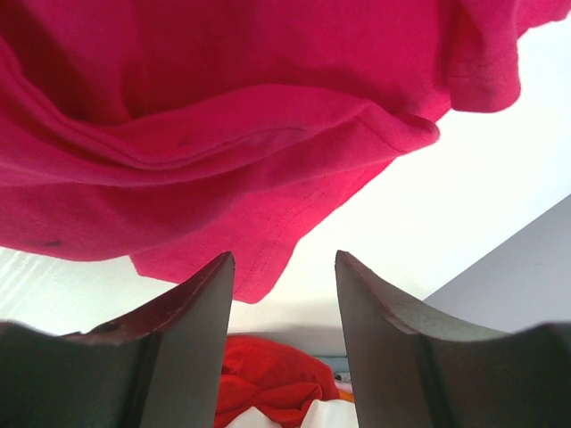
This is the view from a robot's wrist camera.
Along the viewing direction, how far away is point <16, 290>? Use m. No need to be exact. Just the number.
0.15
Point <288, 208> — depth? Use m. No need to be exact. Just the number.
0.18
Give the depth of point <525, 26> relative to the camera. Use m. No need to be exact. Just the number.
0.16
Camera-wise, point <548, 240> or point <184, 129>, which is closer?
point <184, 129>
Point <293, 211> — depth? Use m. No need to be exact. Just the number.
0.18
